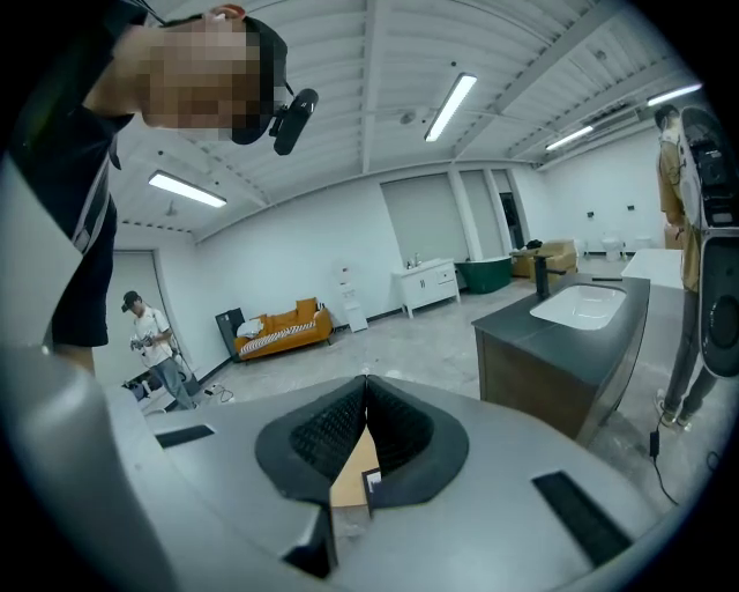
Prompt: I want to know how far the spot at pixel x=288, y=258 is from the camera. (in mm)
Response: 2979 mm

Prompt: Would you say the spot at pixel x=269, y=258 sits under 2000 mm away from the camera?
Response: no

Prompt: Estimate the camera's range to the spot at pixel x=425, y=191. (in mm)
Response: 3222 mm

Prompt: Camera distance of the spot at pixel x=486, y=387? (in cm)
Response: 60.2 cm

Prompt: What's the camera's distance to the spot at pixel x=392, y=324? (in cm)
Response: 287.2 cm

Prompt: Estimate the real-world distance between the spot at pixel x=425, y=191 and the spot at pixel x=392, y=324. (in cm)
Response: 275.4 cm

